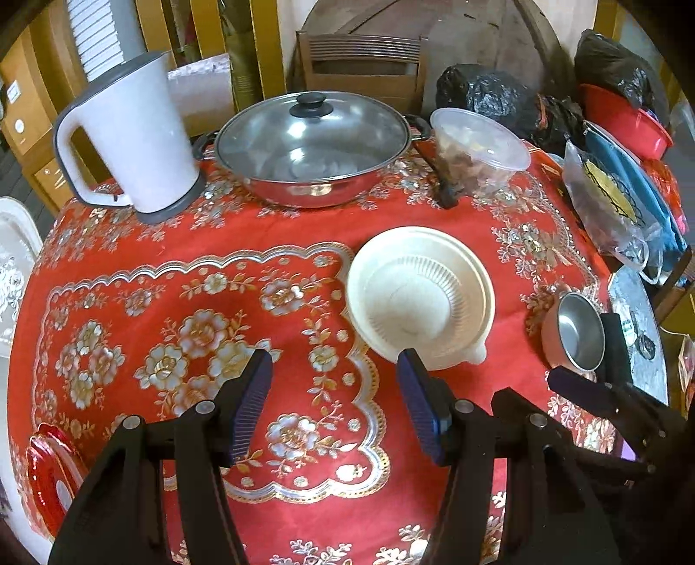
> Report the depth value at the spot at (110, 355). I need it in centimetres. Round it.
The spot at (110, 355) sits about 24 cm away.
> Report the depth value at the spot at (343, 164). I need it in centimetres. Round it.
The spot at (343, 164) sits about 38 cm away.
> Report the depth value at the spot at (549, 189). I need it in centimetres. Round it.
The spot at (549, 189) sits about 40 cm away.
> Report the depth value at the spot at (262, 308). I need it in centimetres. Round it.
The spot at (262, 308) sits about 28 cm away.
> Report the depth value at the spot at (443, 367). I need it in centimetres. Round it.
The spot at (443, 367) sits about 20 cm away.
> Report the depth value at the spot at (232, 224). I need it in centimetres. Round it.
The spot at (232, 224) sits about 34 cm away.
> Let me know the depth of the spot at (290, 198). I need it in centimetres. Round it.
Somewhere near 30 cm.
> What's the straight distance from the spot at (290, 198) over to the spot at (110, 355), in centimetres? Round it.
They're about 31 cm apart.
